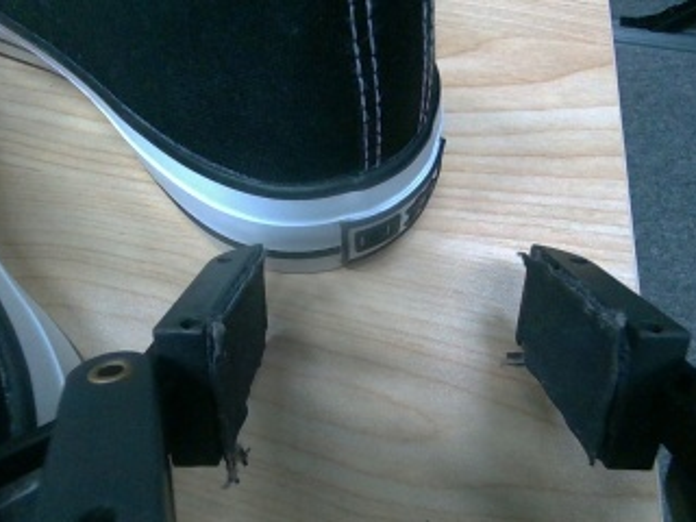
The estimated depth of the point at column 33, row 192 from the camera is 13.8 cm.
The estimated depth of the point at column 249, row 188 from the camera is 9.3 cm.
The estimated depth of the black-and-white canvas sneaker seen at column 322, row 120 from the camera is 8.1 cm.
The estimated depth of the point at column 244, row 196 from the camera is 9.5 cm.
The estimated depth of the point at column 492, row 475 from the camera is 10.1 cm.
